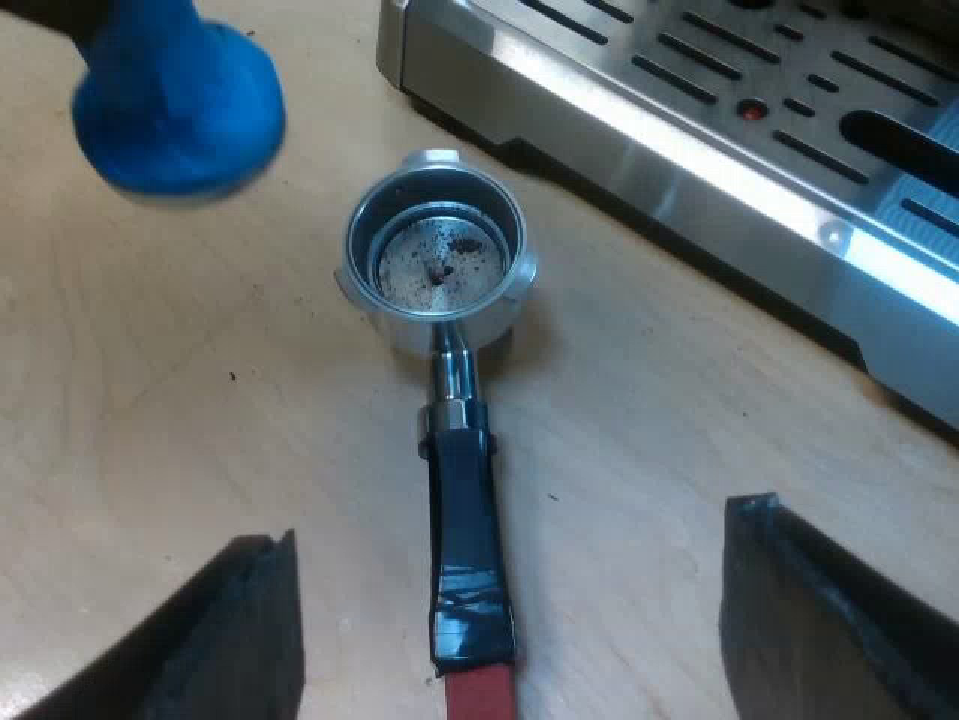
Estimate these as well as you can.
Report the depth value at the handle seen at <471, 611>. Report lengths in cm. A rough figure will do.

Close to 27 centimetres.

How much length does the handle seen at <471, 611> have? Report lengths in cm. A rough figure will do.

Probably 7 centimetres.

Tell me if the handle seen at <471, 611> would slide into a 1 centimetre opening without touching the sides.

No.

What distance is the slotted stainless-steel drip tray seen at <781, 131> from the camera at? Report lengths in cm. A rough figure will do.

32 centimetres from the camera.

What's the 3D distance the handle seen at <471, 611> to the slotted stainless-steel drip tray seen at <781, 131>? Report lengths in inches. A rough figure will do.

Close to 8 inches.

